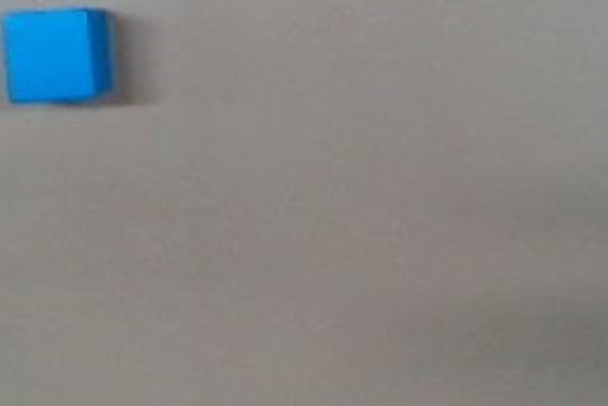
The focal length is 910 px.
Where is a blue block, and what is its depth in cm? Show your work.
Location: (55, 55)
Edges: (54, 11), (60, 105)
Size in the image = √((60 - 54)² + (105 - 11)²) = 94 px
True size ≈ 5.0 cm
Distance from the camera = focal length × true size / size in the image = 910 × 5.0 / 94 = 48.4 cm
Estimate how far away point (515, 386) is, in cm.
56.2
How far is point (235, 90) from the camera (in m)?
0.536
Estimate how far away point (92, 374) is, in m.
0.570
